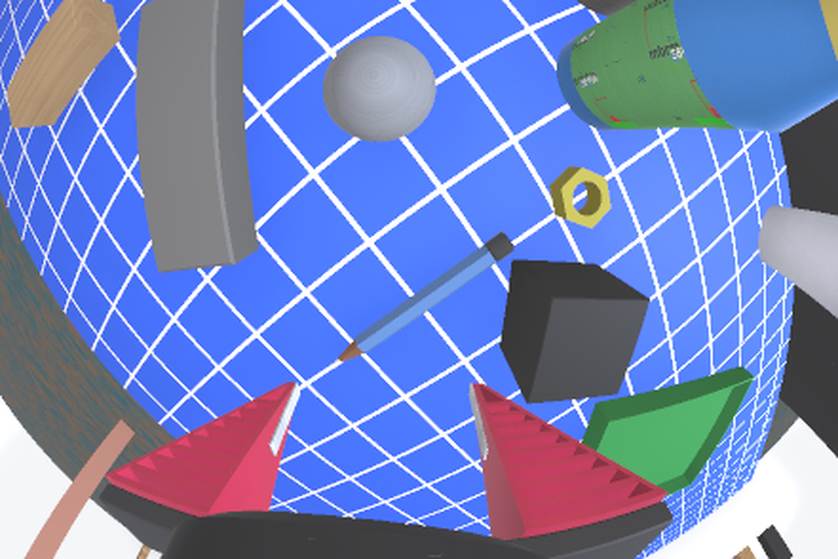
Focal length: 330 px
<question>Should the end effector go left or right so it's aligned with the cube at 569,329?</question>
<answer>The lateral correction needed for the cube at 569,329 is to the right.</answer>
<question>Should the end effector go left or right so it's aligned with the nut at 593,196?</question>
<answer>The lateral correction needed for the nut at 593,196 is to the right.</answer>
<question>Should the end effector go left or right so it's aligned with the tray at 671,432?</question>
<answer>The lateral correction needed for the tray at 671,432 is to the right.</answer>
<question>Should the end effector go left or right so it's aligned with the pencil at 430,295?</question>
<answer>The lateral correction needed for the pencil at 430,295 is to the right.</answer>
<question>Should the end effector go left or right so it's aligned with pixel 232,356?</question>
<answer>The lateral correction needed for pixel 232,356 is to the left.</answer>
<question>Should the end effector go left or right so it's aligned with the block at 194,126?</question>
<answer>The lateral correction needed for the block at 194,126 is to the left.</answer>
